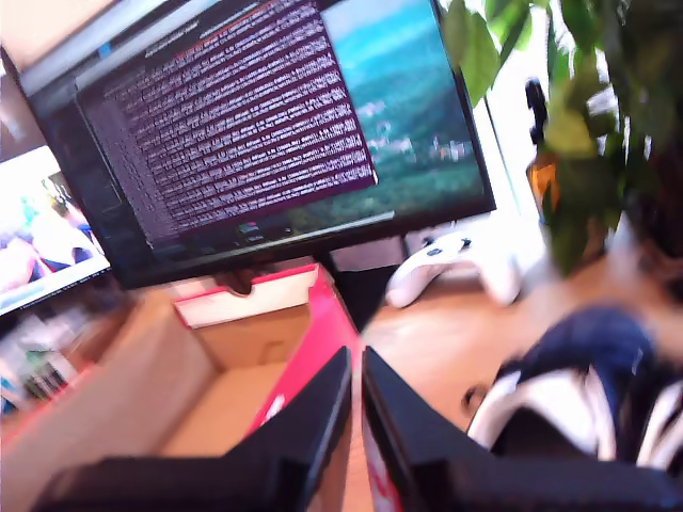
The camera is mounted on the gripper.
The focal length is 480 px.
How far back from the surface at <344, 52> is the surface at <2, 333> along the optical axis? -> Roughly 34.2 centimetres.
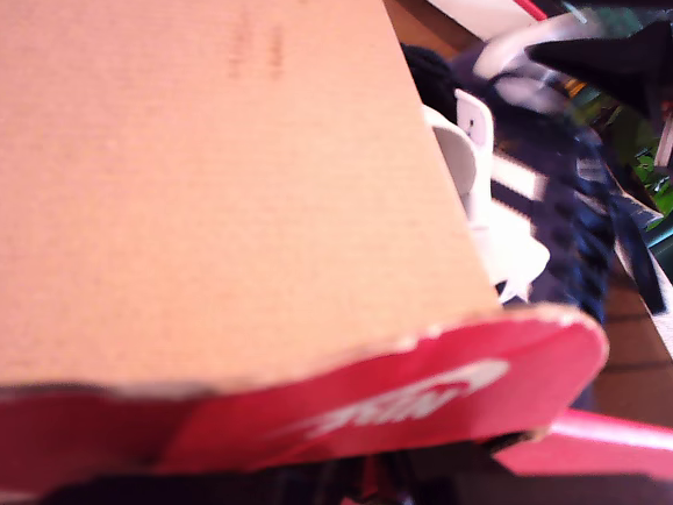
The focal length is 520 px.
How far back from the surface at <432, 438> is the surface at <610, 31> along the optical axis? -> Roughly 22.0 centimetres.
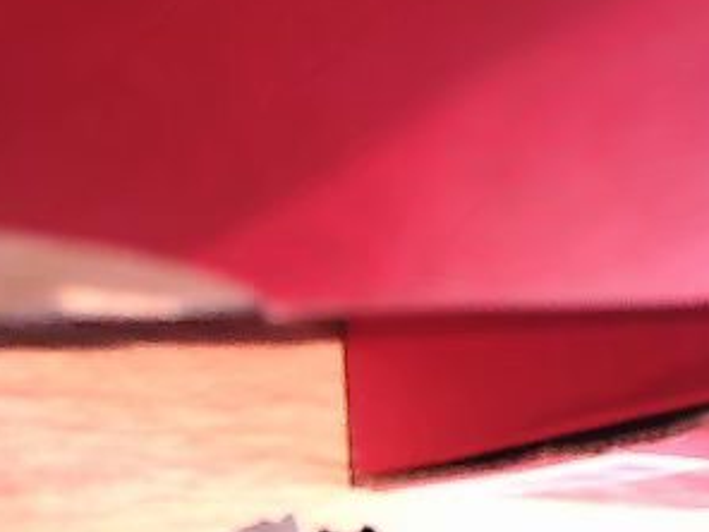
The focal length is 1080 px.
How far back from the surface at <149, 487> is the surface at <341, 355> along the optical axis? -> Roughly 2.7 centimetres.
